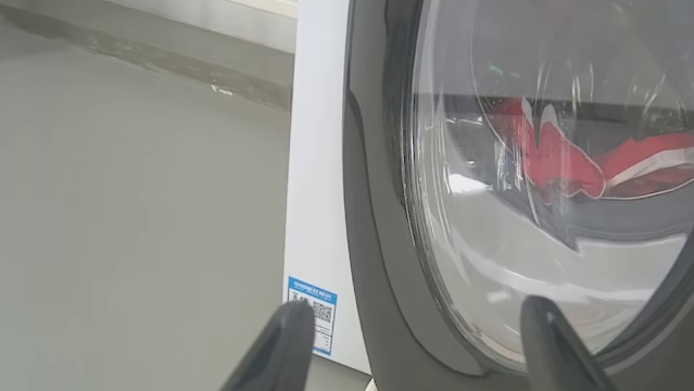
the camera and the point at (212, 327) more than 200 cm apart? No.
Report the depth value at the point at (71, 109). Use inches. 53.5 in.
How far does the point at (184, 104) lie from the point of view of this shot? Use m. 1.432 m.
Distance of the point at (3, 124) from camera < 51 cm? No.
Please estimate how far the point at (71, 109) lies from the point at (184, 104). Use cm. 25.4 cm.
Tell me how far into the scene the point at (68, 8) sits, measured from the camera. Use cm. 178.6 cm.
